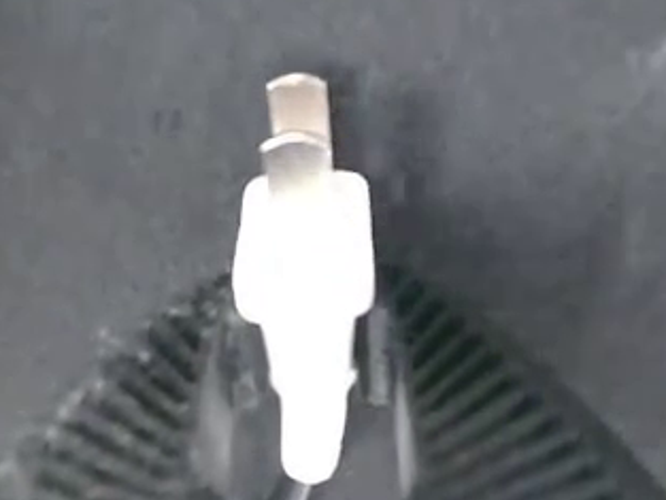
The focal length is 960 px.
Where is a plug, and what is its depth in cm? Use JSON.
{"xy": [305, 239], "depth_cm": 10.7}
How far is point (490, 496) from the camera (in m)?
0.088
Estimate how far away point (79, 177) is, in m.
0.116
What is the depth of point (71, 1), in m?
0.106
